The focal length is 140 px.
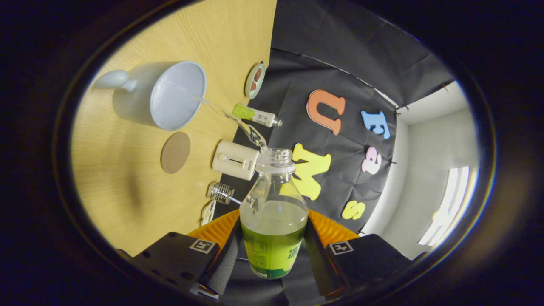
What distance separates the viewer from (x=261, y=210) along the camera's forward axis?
9.8 cm

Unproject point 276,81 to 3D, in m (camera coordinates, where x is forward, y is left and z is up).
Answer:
(0.755, -0.007, 0.547)

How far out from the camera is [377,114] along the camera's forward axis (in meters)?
0.91

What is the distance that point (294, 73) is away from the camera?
76.4 centimetres

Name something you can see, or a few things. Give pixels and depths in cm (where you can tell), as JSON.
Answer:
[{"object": "bright window", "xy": [450, 199]}, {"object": "small green-labelled bottle", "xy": [255, 114], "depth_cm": 52.8}, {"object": "uncapped clear bottle", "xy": [273, 204]}, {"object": "small plate", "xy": [255, 80]}, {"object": "white cup", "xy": [159, 95]}, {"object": "round brown coaster", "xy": [175, 152], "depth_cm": 28.7}]

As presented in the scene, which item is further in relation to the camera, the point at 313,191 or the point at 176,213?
the point at 313,191

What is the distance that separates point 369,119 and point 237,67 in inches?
41.40

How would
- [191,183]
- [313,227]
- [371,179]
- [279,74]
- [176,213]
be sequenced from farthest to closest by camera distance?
[371,179]
[279,74]
[191,183]
[176,213]
[313,227]

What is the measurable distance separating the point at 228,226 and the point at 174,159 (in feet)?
1.01

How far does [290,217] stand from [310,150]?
77.2 centimetres

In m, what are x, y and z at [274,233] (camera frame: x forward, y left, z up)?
(0.089, 0.001, -0.068)

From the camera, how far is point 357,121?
2.894 ft

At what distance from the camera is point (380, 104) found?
2.945 ft

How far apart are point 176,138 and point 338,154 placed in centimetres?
90.8

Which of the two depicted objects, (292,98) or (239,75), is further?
(292,98)

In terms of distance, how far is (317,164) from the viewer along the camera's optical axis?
85.4 centimetres

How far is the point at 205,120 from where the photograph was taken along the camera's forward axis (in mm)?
386

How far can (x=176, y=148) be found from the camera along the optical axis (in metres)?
0.29
